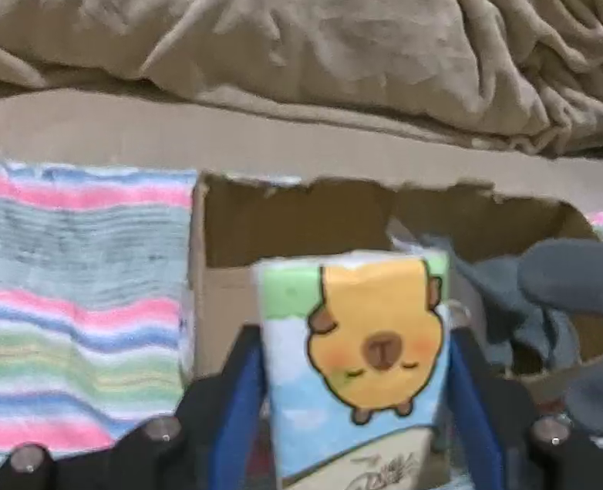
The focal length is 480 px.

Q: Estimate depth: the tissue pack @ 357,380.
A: 4.1 in
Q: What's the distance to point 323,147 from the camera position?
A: 16.9 in
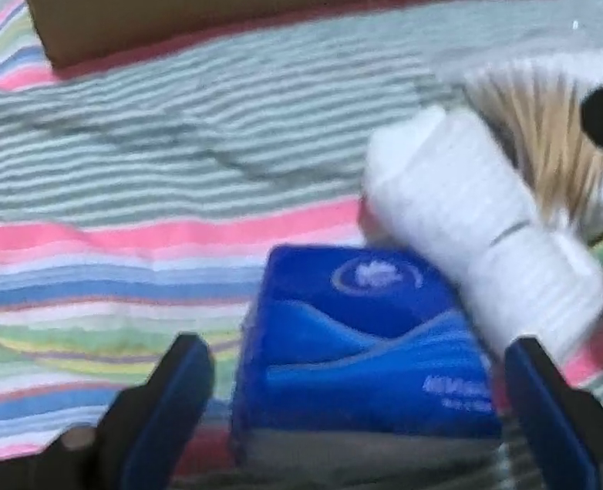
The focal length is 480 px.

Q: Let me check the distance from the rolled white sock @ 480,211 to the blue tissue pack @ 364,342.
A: 2.2 in
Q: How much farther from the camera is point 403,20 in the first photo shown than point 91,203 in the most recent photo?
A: 10.3 in
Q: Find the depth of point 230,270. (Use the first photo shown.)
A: 10.6 in
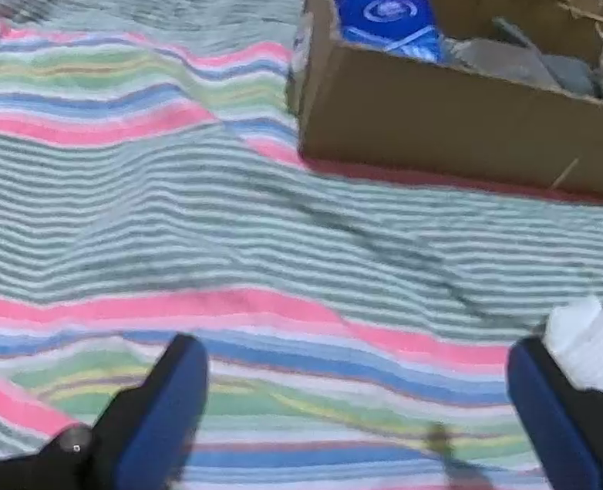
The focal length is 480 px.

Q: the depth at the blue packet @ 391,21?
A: 8.0 in
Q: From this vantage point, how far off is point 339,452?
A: 4.8 in
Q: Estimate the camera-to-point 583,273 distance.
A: 8.1 in
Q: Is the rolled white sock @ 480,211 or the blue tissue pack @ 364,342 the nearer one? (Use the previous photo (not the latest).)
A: the blue tissue pack
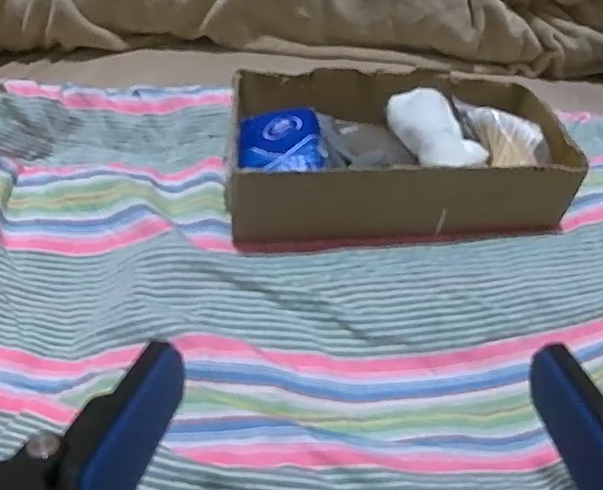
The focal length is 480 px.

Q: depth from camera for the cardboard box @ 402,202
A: 11.8 in
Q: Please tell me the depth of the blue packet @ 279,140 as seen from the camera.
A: 12.2 in
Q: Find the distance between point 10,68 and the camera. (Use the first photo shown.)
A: 14.1 in
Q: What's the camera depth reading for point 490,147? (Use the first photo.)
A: 19.9 in
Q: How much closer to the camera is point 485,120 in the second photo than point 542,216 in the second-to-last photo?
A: 2.5 in
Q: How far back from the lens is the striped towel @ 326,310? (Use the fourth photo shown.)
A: 11.2 in
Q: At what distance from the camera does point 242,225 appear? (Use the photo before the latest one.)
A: 7.1 in
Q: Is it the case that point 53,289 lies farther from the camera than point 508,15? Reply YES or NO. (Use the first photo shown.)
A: NO
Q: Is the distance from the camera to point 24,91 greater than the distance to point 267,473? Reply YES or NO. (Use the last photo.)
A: YES
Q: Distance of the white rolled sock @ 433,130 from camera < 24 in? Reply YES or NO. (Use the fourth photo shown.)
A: YES
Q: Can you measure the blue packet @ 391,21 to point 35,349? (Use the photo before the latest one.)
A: 8.1 in
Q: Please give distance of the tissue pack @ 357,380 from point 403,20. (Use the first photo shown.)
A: 15.7 in
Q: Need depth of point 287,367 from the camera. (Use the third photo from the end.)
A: 3.7 in
